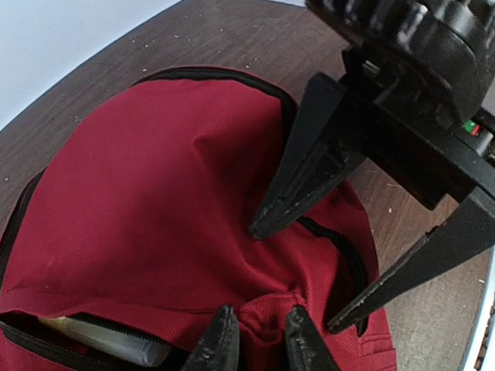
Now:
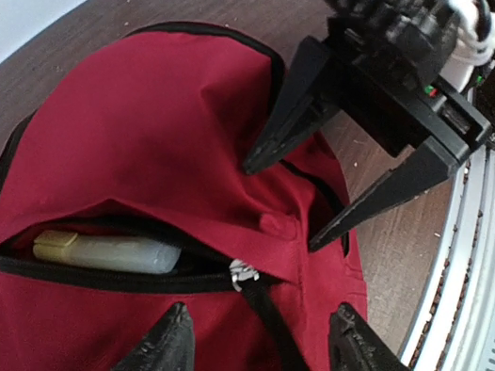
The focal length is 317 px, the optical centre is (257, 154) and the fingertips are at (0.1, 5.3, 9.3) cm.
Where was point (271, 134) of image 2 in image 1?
[279, 192]
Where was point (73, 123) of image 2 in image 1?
[78, 181]
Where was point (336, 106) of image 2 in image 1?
[359, 154]
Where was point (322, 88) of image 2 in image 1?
[339, 133]
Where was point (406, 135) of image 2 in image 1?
[445, 186]
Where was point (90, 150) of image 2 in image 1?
[95, 211]
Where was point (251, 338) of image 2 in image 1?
out of view
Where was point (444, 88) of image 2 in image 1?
[488, 122]
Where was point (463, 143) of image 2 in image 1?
out of view
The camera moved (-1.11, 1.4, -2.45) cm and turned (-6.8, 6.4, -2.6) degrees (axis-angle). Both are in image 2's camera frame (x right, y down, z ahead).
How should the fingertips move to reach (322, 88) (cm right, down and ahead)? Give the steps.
In image 1: (339, 133)
Lens distortion: too large to triangulate
Depth ≈ 16.1 cm
Right of the camera ≈ 3.4 cm
Down from the camera ≈ -3.5 cm
From the fingertips = (right, down, depth) - fingertips = (3.4, -3.5, 16.1) - (0.1, 5.3, 9.3) = (3.3, -8.8, 6.8) cm
Between the fingers? no
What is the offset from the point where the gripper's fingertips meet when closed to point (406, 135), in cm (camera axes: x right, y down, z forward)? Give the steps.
In image 1: (445, 186)
Lens distortion: too large to triangulate
Depth ≈ 14.6 cm
Right of the camera ≈ 7.4 cm
Down from the camera ≈ -1.0 cm
From the fingertips = (right, down, depth) - fingertips = (7.4, -1.0, 14.6) - (0.1, 5.3, 9.3) = (7.3, -6.3, 5.3) cm
Between the fingers? no
